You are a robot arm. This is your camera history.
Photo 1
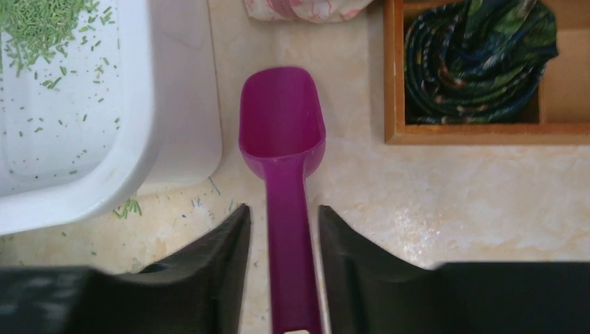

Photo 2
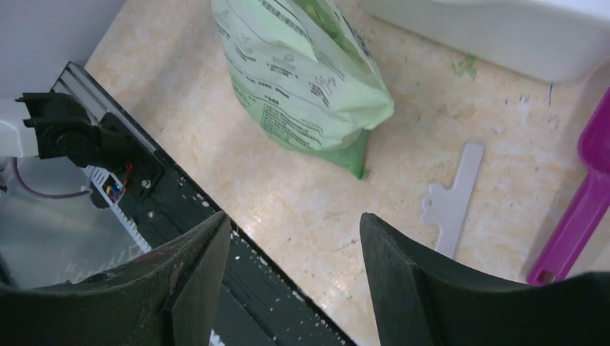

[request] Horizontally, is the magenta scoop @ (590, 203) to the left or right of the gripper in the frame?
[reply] Right.
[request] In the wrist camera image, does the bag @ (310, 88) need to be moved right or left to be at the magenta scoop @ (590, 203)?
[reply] Right.
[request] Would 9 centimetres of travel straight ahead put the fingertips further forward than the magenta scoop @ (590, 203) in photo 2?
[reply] Yes.
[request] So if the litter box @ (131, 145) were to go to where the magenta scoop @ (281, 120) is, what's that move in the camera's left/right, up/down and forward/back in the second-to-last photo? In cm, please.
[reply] Right: 5.3 centimetres, up: 2.4 centimetres, forward: 8.6 centimetres.
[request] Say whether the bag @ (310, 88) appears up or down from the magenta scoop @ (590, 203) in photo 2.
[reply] Up.
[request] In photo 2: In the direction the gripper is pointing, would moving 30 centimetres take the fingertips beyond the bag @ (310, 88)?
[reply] Yes.
